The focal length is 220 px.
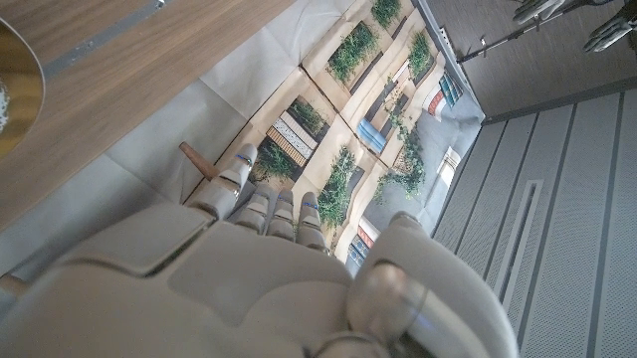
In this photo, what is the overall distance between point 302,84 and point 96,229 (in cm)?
56.2

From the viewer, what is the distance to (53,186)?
374mm

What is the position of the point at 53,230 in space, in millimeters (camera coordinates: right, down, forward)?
(-464, 75, 393)

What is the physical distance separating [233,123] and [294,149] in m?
0.16

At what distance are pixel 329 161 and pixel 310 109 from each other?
15.1 centimetres

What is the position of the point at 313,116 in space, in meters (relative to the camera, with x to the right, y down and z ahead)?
(-0.004, -0.183, 0.643)

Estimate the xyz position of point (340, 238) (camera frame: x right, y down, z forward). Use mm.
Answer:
(78, 145, 645)

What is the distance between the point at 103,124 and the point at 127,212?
170 millimetres

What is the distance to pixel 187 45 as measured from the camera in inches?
14.54

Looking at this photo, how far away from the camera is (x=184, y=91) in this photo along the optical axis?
0.50 metres

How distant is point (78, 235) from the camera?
1.338 feet

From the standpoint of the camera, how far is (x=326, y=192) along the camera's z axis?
62.4 centimetres

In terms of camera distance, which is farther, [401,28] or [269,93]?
[401,28]

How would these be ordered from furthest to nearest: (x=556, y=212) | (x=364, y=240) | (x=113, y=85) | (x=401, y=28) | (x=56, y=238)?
(x=556, y=212) > (x=401, y=28) > (x=364, y=240) > (x=56, y=238) > (x=113, y=85)

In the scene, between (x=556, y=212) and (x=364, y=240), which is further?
(x=556, y=212)

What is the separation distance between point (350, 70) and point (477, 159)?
1.78m

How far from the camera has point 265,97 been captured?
56.8 centimetres

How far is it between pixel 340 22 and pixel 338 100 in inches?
9.24

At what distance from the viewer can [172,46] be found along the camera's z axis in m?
0.34

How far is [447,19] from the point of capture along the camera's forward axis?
179.5cm

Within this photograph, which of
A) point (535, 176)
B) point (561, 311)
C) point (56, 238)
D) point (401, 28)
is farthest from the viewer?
point (535, 176)

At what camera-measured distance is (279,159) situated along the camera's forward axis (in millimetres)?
565

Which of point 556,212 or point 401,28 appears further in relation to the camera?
point 556,212
